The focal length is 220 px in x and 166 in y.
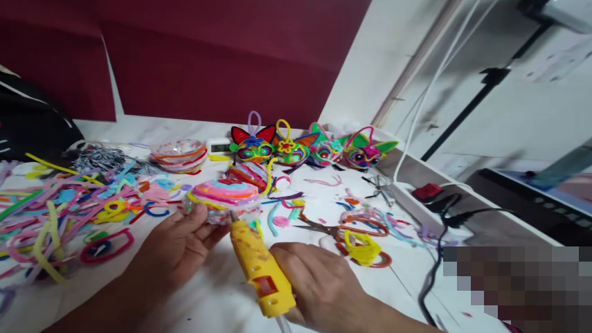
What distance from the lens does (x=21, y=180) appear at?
0.991ft

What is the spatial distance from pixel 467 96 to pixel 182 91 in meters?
0.801

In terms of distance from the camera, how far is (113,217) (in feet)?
0.898

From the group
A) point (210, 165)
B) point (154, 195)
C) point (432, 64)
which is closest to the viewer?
point (154, 195)

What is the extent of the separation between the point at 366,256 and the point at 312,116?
20.11 inches

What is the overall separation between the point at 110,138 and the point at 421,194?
2.448 ft

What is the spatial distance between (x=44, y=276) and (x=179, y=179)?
0.277 m

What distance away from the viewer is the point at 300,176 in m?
0.537

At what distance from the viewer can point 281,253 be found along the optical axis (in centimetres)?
19.3

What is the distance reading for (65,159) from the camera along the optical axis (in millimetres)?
379

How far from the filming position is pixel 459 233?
0.409m

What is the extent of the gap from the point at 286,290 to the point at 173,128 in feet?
1.711

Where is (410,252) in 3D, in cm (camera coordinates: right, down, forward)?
(18.4, 18.8, 37.7)

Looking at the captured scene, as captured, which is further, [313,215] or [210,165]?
[210,165]

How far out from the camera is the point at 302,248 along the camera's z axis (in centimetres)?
20.7

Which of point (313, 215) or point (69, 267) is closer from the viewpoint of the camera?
point (69, 267)

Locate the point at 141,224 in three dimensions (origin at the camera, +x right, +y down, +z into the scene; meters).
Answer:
(-0.241, 0.119, 0.292)

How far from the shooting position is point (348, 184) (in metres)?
0.541

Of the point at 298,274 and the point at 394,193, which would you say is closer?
the point at 298,274

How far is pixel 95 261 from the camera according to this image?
21.6 cm

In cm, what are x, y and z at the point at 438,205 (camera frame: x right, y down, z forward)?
(26.7, 10.3, 46.4)

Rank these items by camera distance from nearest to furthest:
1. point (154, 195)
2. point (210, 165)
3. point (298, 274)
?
1. point (298, 274)
2. point (154, 195)
3. point (210, 165)

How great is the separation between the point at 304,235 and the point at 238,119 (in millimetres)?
513
